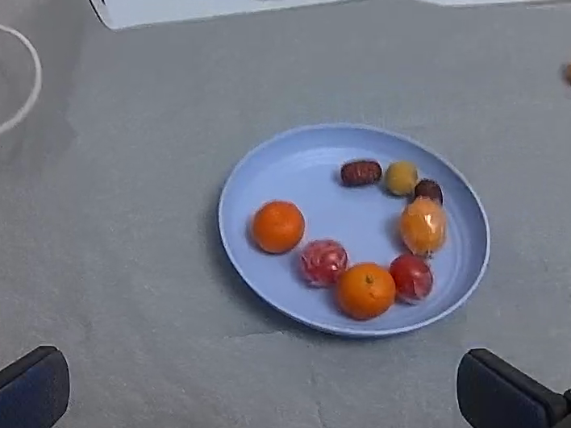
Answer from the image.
I'd like to know the width of the small orange fruit located at (x=277, y=225). Answer: About 3.7 centimeters
When you look at this picture and think about how far things are from the camera, which would you say is nearer, the red fruit located at (x=412, y=276) or the plate? Answer: The red fruit
How far from the camera would you say the small yellow fruit located at (x=398, y=181) is? Answer: About 46.1 centimeters
